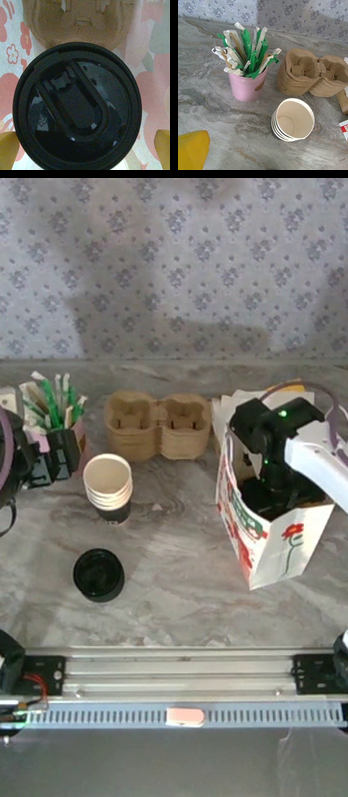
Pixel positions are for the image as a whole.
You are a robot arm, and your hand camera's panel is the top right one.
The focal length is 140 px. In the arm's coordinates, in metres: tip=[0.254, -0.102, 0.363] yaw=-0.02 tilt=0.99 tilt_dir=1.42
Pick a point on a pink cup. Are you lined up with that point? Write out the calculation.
Pink cup: at (247, 87)
Going straight down, the gripper lands at: (252, 158)
Gap right in the picture ≈ -0.035 m
Gap up in the picture ≈ 0.164 m
Picture right, in the arm's axes = (cos(yaw), sin(yaw)) = (cos(-0.02), sin(-0.02)) = (1.000, -0.020)
Picture up, in the arm's axes = (-sin(yaw), cos(yaw)) = (0.020, 1.000)
Move = gap right · picture right + gap up · picture up = -0.035 · (1.000, -0.020) + 0.164 · (0.020, 1.000) = (-0.032, 0.165) m
Target = tip + move = (0.254, -0.102) + (-0.032, 0.165) = (0.222, 0.063) m
Distance to move = √((-0.032)² + 0.165²) = 0.168 m
Lined up (within 0.02 m)? 0.168 ≥ 0.02, so no
